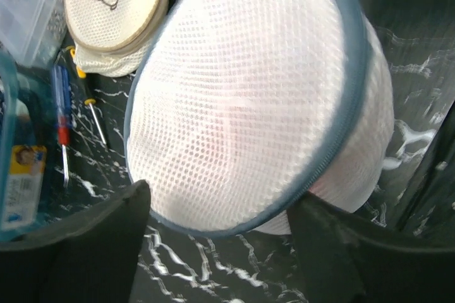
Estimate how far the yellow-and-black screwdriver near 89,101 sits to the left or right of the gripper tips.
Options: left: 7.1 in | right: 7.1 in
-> left: 7.1 in
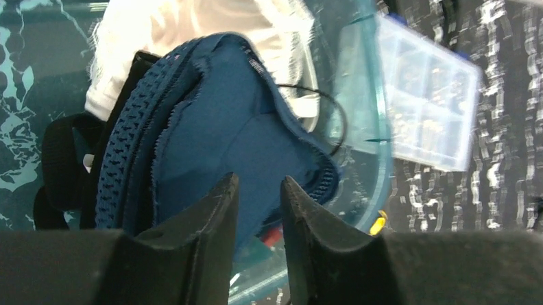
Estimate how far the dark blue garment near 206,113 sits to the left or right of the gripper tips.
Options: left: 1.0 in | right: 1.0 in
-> left: 1.0 in
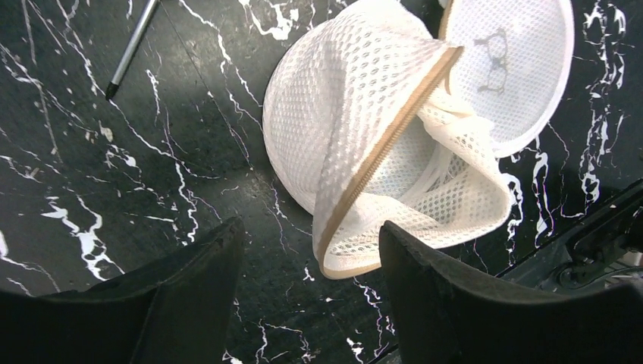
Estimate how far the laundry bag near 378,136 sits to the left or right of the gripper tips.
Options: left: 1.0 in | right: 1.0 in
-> right: 1.0 in
